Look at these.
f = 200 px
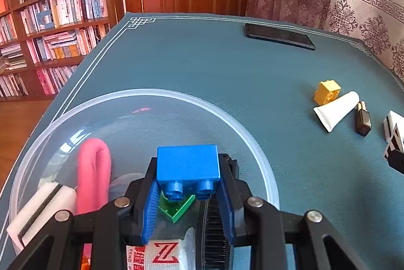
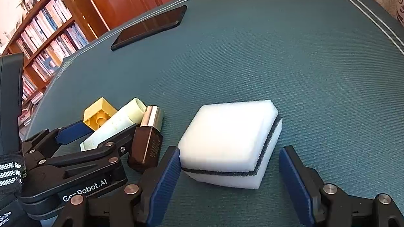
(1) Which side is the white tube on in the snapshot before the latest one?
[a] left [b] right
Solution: [b] right
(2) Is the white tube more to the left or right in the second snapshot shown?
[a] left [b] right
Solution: [a] left
